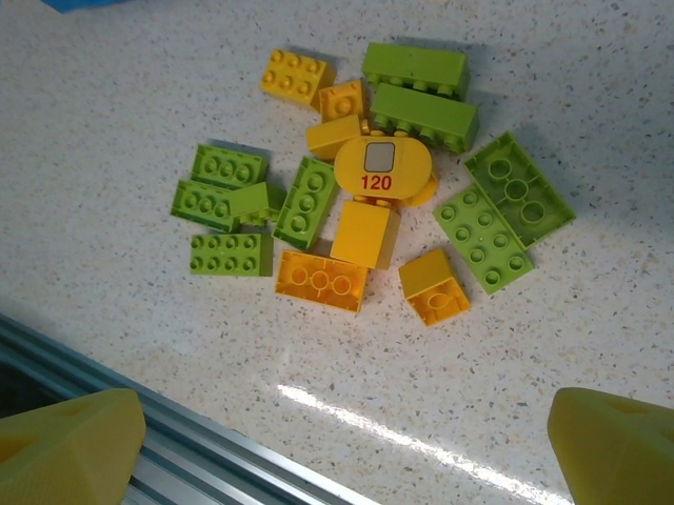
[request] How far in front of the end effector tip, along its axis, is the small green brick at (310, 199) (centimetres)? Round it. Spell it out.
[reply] Twenty-two centimetres
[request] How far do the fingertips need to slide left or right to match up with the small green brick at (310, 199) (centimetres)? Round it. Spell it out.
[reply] Left: two centimetres
